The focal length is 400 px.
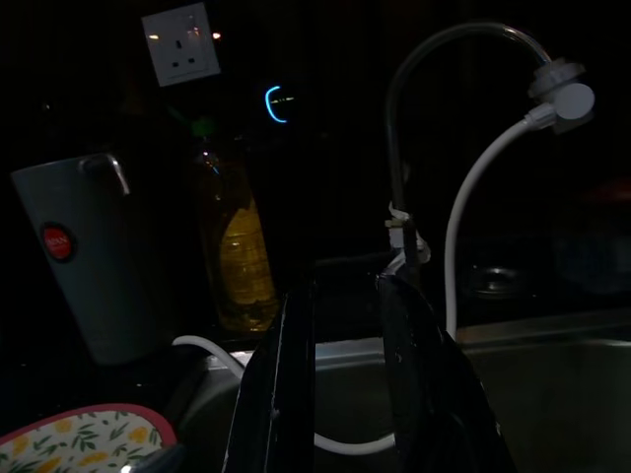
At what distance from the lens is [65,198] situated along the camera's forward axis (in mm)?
407

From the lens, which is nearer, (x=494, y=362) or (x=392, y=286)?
(x=392, y=286)

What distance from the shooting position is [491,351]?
0.430 metres

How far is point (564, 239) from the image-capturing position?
1.539 feet

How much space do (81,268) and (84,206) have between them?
68 millimetres

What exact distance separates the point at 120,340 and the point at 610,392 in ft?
1.727

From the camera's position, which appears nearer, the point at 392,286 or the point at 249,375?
the point at 249,375

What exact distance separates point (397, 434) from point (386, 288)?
0.037m

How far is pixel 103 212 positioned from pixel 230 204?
133 millimetres

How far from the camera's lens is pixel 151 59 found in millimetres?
492

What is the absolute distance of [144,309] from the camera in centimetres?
45.8

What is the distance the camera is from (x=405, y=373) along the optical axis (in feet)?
0.259

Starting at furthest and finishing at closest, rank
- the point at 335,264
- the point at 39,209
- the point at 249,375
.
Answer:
1. the point at 335,264
2. the point at 39,209
3. the point at 249,375

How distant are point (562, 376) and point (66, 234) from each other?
542 mm

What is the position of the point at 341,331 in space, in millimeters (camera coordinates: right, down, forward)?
(30, 123, 469)

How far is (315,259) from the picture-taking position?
550 mm

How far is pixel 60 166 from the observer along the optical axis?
40.1 centimetres

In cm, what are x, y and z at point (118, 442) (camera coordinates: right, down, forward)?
(-16.0, 17.6, 32.2)

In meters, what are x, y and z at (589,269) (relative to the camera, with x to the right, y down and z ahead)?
(0.305, 0.048, 0.447)

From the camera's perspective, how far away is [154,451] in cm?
28.0

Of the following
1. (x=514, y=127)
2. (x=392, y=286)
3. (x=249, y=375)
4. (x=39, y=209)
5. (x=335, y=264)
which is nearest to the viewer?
(x=249, y=375)

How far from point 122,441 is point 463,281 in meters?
0.397
